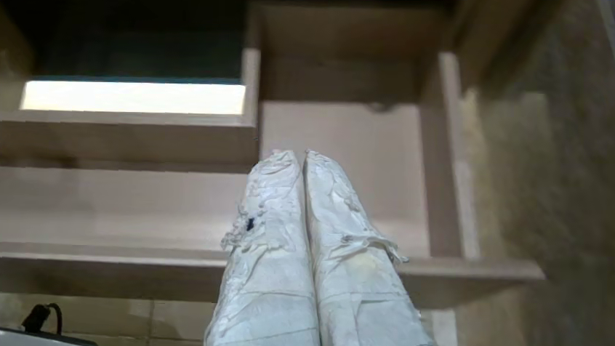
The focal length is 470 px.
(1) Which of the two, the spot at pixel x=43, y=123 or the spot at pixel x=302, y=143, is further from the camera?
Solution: The spot at pixel x=302, y=143.
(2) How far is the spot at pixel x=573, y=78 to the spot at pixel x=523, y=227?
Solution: 207 mm.
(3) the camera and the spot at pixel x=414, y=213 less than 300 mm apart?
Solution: No.
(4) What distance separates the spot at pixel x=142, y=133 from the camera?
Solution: 617 mm.
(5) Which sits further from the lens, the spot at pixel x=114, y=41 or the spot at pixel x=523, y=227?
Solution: The spot at pixel x=114, y=41.
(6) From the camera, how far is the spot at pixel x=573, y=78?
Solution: 583 mm.
